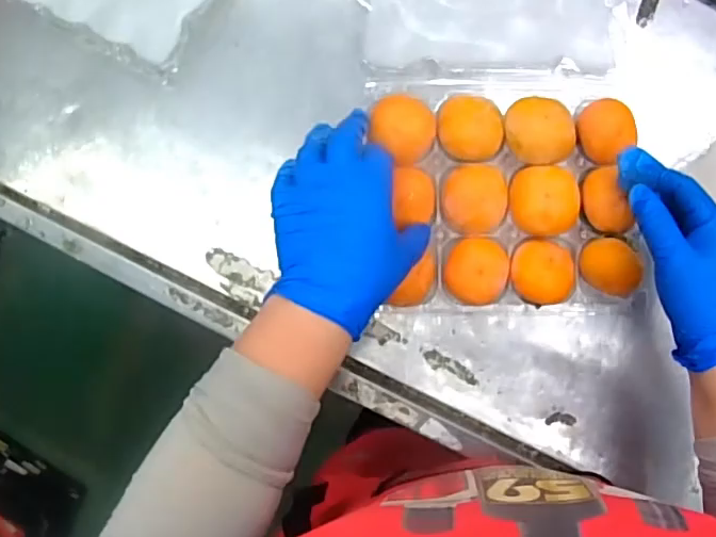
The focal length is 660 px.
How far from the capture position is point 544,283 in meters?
0.478

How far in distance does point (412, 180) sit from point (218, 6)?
22.6 cm

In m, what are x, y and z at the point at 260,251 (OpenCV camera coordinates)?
(-0.078, -0.014, 0.520)

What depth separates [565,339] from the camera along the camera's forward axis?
0.511 metres

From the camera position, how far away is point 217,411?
360mm

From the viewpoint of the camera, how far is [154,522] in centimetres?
34.0

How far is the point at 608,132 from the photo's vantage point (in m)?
0.459

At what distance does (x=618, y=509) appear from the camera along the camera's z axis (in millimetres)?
264

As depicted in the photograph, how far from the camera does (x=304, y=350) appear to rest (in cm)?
37.1

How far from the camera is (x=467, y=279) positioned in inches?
18.70

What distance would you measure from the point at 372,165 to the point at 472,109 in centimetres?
10.5

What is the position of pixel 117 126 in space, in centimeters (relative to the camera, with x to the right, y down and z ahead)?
(-20.4, -12.6, 53.1)

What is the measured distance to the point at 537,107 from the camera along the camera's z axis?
46.5 centimetres

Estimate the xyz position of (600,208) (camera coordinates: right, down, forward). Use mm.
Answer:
(179, -47, 463)
